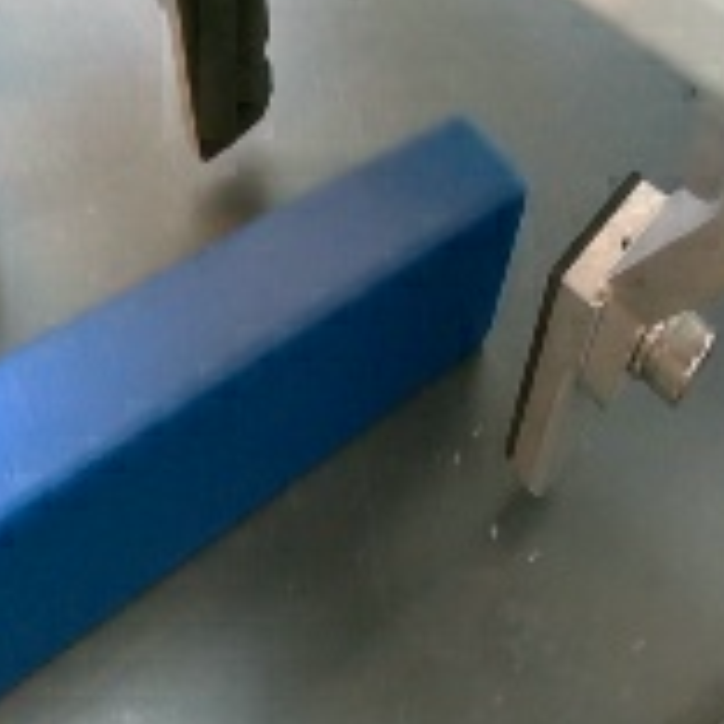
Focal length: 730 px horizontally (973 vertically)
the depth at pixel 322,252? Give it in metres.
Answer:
0.118 metres
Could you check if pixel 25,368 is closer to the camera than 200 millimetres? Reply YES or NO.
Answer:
YES
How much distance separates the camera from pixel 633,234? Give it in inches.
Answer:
4.3 inches
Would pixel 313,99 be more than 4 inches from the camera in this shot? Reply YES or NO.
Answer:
YES
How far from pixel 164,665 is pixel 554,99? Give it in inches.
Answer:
6.1 inches
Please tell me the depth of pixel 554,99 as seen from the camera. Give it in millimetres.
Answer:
206 millimetres
